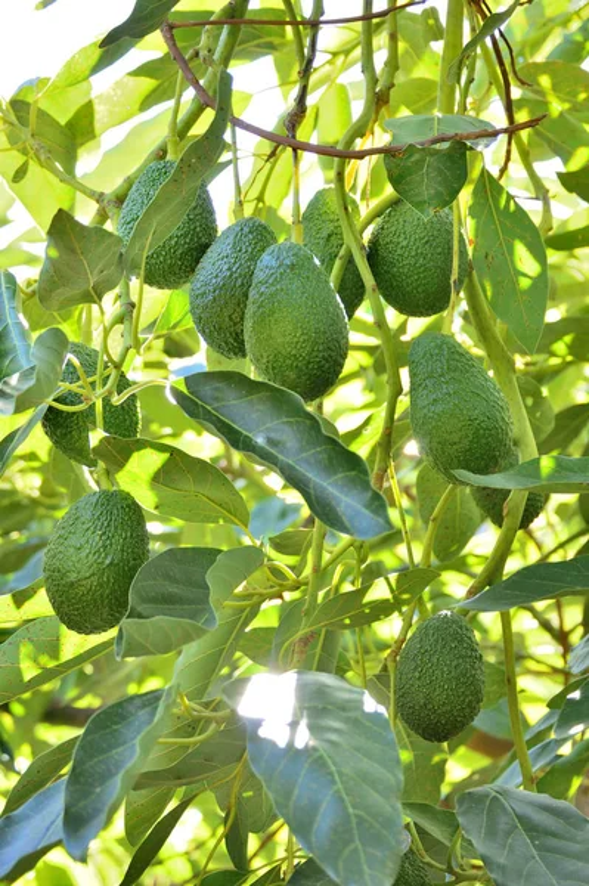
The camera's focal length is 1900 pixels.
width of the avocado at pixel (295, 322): 0.064 m.
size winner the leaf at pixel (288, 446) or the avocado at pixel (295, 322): The leaf.
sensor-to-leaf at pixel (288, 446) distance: 1.127 m.
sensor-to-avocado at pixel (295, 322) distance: 1.196 m.
